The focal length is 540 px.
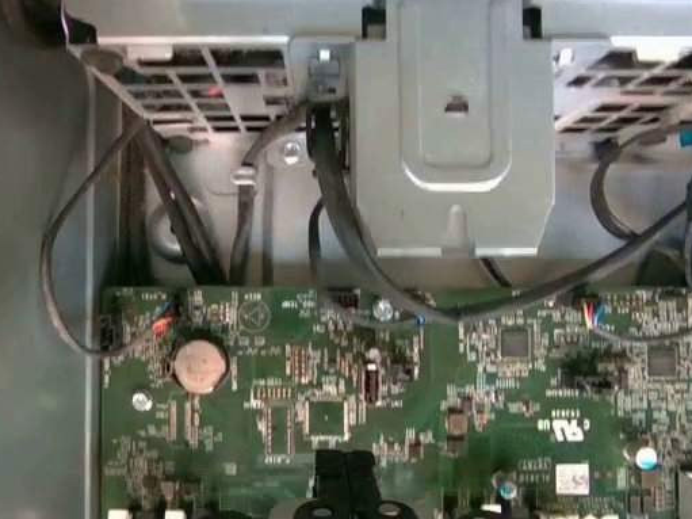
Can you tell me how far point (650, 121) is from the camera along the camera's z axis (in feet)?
0.678

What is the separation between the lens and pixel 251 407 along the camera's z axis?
8.16 inches

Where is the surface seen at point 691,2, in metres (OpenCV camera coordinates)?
(0.086, -0.064, 0.138)

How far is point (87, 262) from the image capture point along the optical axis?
19.7 cm

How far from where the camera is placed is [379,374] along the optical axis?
7.76 inches

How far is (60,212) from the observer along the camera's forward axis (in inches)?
6.77

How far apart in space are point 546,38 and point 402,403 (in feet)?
0.447

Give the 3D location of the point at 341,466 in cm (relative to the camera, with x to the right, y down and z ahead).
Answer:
(-0.1, 5.4, 14.0)

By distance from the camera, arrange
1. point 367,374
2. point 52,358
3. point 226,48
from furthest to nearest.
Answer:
1. point 367,374
2. point 52,358
3. point 226,48

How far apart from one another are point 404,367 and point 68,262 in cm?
12.9

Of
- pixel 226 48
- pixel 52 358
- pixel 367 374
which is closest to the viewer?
pixel 226 48

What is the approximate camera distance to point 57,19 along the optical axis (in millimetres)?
158

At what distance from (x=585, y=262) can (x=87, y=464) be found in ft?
0.704

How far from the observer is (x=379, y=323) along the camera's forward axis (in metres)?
0.210

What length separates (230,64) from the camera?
0.149m

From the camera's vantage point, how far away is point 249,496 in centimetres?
20.6

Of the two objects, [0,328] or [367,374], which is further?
[367,374]

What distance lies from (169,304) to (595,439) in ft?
0.562

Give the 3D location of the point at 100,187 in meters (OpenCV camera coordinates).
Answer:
(-0.096, -0.028, 0.205)

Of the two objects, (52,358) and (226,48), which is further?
(52,358)

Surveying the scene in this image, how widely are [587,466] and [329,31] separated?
0.613 feet

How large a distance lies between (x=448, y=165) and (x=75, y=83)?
141 mm
